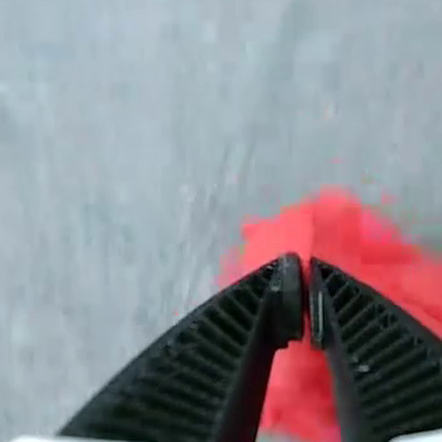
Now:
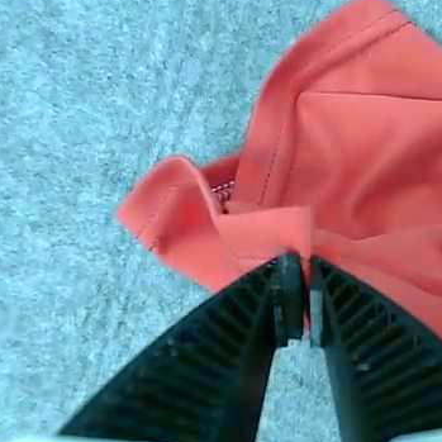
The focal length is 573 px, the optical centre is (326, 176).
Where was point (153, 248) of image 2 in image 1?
hidden
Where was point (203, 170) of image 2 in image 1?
hidden
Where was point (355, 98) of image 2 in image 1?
hidden
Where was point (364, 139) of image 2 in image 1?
hidden
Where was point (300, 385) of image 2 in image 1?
out of view
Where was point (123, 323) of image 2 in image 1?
out of view
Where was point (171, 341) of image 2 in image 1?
on the gripper
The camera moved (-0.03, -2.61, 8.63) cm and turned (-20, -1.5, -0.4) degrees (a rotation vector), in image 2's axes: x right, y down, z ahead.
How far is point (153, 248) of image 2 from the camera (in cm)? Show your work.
Match in image 1: hidden, so can't triangulate
Estimated depth ≈ 21.5 cm
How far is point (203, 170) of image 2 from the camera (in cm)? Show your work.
Match in image 1: hidden, so can't triangulate
Estimated depth ≈ 20.6 cm
